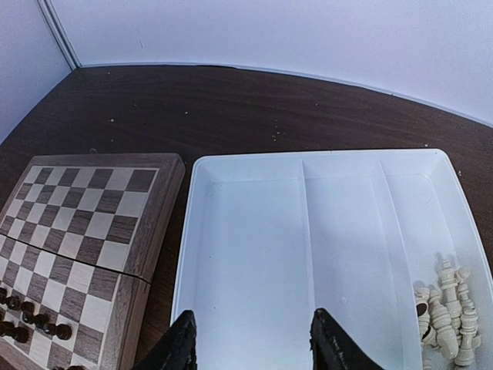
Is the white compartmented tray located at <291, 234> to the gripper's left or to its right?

My answer: right.

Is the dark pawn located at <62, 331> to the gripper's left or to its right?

My answer: left.

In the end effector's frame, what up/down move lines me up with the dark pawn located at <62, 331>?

The TCP, moving up or down in the tool frame to center on the dark pawn located at <62, 331>, needs to go 0.10 m down.

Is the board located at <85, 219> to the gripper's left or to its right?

My answer: left.

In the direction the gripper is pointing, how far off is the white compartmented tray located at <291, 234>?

0.14 m ahead.

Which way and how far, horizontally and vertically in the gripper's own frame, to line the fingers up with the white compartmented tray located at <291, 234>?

You'd move 0.04 m to the right and 0.05 m down.

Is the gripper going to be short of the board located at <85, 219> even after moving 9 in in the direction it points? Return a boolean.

false

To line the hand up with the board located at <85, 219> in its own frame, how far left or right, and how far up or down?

The in-plane displacement from the gripper axis to the board located at <85, 219> amounts to 0.18 m to the left and 0.05 m down.

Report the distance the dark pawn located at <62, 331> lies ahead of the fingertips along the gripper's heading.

Close to 0.04 m.

